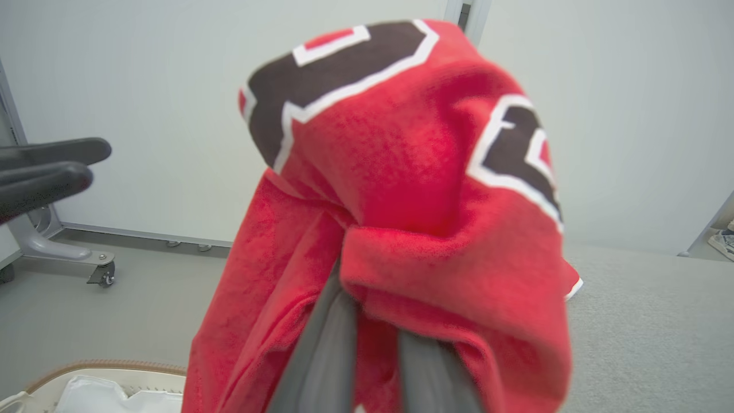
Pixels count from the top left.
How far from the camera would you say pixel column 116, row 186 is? Pixel column 116, row 186 has a depth from the camera of 71.7 cm.
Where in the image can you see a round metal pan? I'd need a view that shows the round metal pan, and this one doesn't.
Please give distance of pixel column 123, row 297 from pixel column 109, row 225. The segment joining pixel column 123, row 297 and pixel column 109, row 225 has a length of 23.2 cm.
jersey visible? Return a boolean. true
